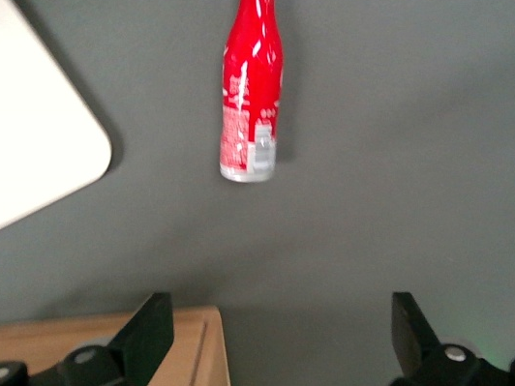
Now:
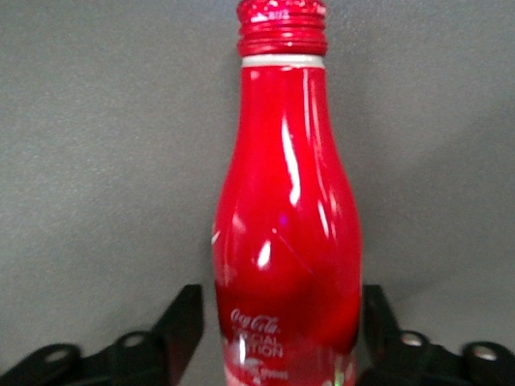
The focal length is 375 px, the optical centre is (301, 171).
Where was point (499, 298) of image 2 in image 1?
[344, 110]
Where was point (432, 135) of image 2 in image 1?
[319, 28]
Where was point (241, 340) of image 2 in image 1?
[233, 89]
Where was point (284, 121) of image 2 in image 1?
[258, 8]
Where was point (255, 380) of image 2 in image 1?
[237, 106]
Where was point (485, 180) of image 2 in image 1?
[342, 52]
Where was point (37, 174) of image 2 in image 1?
[143, 21]
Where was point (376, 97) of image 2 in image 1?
[296, 7]
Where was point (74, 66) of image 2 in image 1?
out of view
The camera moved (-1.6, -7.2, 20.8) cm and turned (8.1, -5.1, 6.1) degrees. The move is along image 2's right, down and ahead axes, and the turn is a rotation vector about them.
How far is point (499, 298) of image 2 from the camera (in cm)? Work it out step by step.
Same point in image 1: (344, 110)
Lens distortion: small
With the camera's turn undone = (344, 110) rotated by (-8.1, 5.1, -6.1) degrees = (373, 157)
Shift in y = 157 − 298 = -141 px
Pixels from centre = 157 − 171 = -14 px
Depth = (focal length × move down − pixels from centre × move ahead) ÷ shift = (375 × (-7.2) − (-14) × 20.8) ÷ (-141) = (-2700 − (-291.2)) ÷ (-141) = -2408.8 ÷ (-141) = 17.1 cm
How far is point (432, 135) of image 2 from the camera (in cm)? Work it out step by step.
Same point in image 1: (319, 28)
Lens distortion: small
With the camera's turn undone = (319, 28) rotated by (-8.1, 5.1, -6.1) degrees = (339, 82)
Shift in x = 339 − 432 = -93 px
Pixels from centre = 339 − 301 = 38 px
Depth = (focal length × move right − pixels from centre × move ahead) ÷ shift = (375 × (-1.6) − 38 × 20.8) ÷ (-93) = (-600 − 790.4) ÷ (-93) = -1390.4 ÷ (-93) = 15.0 cm
